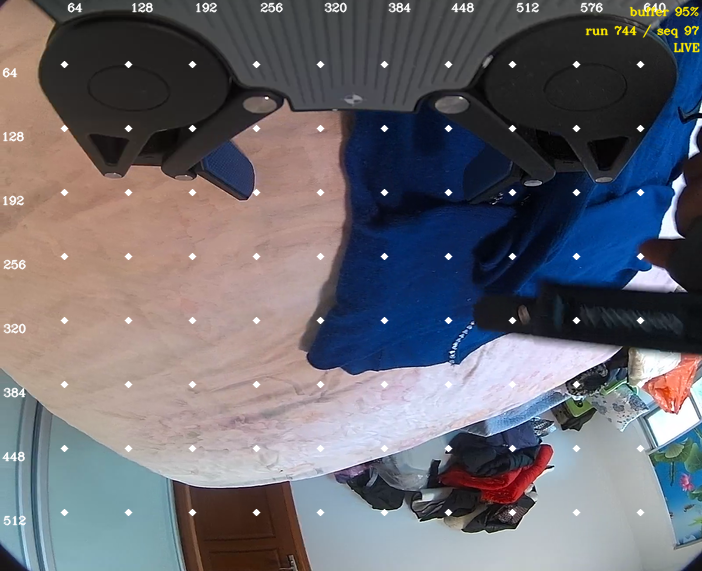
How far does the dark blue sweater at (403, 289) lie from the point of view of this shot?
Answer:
216 mm
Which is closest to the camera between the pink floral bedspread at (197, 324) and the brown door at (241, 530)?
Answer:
the pink floral bedspread
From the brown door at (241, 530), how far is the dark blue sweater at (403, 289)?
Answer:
2324 mm
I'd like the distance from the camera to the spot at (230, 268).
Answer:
175 mm
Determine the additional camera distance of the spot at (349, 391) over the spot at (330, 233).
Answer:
156 mm
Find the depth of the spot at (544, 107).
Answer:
51 mm
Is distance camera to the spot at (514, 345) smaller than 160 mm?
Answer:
no
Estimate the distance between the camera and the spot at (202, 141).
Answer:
69 mm
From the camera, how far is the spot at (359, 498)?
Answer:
1862 mm
